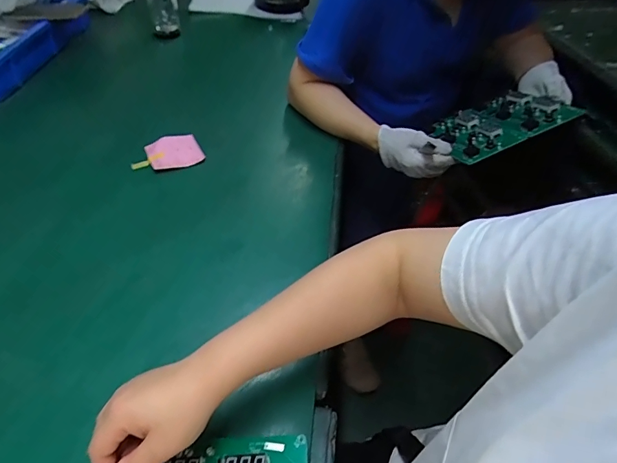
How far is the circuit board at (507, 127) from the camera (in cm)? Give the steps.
Edge pixels: (453, 158), (572, 106)
Actual span ≈ 20.8 cm
Span in pixels = √((572 - 453)² + (158 - 106)²) = 130 px
Focal length ≈ 410 px
Depth = focal length · actual span / span in pixels = 410 · 20.8 / 130 = 65.6 cm
